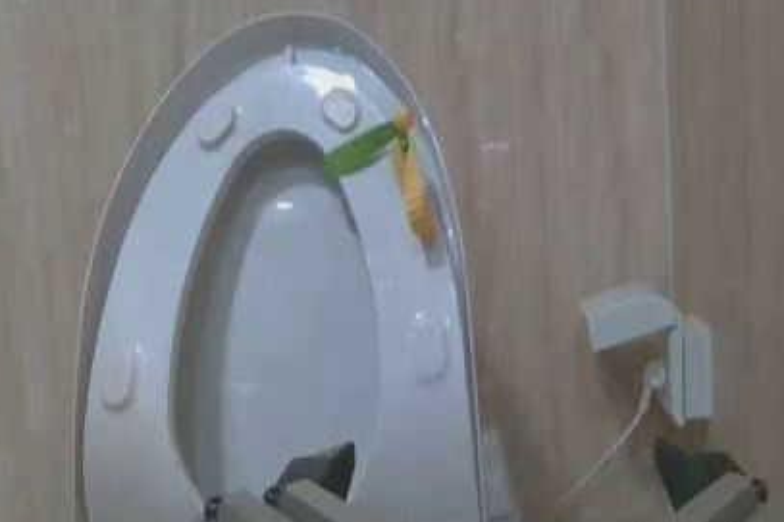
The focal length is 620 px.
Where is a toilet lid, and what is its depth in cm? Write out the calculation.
Location: (274, 318)
Edges: (80, 344), (466, 315)
Size in pixels = sqrt((466 - 80)^2 + (344 - 315)^2) = 387 px
Real size ≈ 37.0 cm
Depth = focal length * real size / size in pixels = 620 * 37.0 / 387 = 59.3 cm
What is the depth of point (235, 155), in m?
0.629
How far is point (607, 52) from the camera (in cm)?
93.0
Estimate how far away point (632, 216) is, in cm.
94.6
